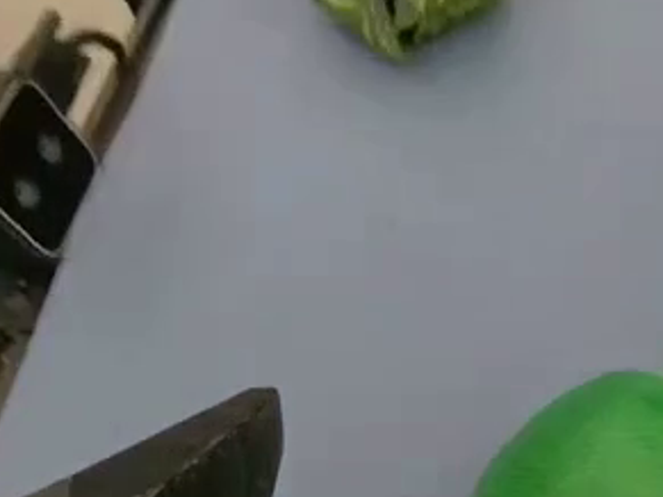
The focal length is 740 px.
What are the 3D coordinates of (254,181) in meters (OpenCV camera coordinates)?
(-0.025, -0.023, 0.263)

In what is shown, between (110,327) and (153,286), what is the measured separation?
0.018m

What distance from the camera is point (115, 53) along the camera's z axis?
315mm

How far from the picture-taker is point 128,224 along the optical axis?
26.2 centimetres

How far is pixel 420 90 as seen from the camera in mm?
274

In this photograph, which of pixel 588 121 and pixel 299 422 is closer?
pixel 299 422

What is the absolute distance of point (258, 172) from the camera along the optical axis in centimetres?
26.6

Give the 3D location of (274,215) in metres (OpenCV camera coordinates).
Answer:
(-0.017, -0.011, 0.253)

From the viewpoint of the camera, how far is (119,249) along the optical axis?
257 millimetres

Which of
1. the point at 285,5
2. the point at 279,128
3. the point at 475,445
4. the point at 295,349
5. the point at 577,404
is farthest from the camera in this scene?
the point at 285,5

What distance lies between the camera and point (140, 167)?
0.908 ft

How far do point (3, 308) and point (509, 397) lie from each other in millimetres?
162

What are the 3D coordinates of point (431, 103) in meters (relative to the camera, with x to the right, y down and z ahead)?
(0.037, -0.053, 0.269)

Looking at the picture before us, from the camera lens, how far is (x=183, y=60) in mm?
306

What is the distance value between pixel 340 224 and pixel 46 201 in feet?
0.298

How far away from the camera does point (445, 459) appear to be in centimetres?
19.3

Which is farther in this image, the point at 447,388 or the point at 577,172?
the point at 577,172

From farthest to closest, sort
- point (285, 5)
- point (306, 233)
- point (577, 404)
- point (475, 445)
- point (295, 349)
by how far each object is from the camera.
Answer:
point (285, 5) → point (306, 233) → point (295, 349) → point (475, 445) → point (577, 404)

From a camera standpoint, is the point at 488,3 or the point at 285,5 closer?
the point at 488,3

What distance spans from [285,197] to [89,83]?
8.9cm

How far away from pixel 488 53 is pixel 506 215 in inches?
3.06

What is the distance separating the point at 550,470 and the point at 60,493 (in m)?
0.088

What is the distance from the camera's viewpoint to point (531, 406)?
0.643ft
